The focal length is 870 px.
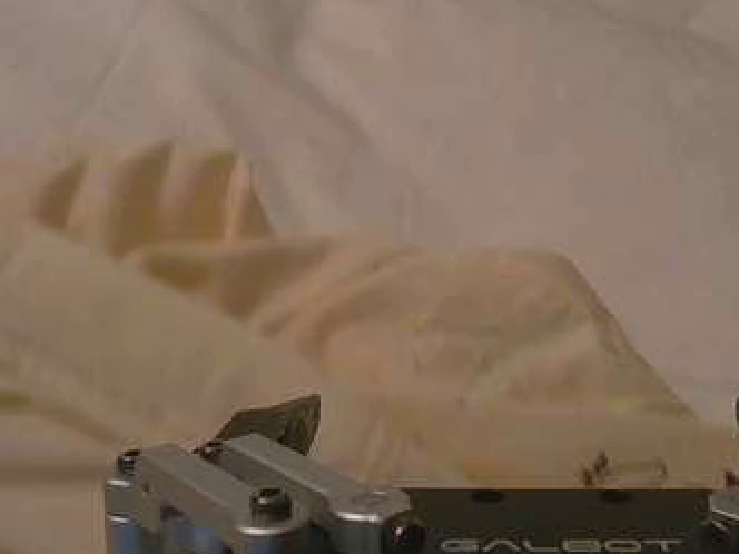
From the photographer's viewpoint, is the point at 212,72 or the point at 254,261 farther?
the point at 212,72

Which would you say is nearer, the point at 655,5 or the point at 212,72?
the point at 212,72

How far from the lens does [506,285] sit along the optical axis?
356 millimetres

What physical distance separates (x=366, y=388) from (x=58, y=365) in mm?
102

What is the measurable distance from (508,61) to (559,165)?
9.7cm

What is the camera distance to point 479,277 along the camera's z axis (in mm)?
358

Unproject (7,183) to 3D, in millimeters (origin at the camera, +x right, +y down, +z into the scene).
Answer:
(-137, -37, 353)

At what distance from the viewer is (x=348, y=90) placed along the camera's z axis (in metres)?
0.508

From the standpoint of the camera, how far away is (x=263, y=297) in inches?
13.55

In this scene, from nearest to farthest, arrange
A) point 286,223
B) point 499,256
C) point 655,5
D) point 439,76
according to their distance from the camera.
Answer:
point 499,256 < point 286,223 < point 439,76 < point 655,5

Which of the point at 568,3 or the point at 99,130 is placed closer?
the point at 99,130

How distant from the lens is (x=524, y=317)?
349mm

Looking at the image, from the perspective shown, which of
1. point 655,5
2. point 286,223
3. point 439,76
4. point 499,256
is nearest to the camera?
point 499,256

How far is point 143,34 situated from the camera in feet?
1.678

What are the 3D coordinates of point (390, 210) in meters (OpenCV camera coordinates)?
(0.012, -0.035, 0.448)

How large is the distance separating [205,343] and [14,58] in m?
0.278

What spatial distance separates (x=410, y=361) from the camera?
33.1 centimetres

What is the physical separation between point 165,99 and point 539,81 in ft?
0.709

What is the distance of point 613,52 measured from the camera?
0.544m

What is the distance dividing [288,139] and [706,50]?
0.964 ft

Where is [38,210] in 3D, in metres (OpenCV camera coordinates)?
(-0.123, -0.026, 0.346)

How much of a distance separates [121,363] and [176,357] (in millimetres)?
18

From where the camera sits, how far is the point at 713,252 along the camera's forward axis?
1.385 ft
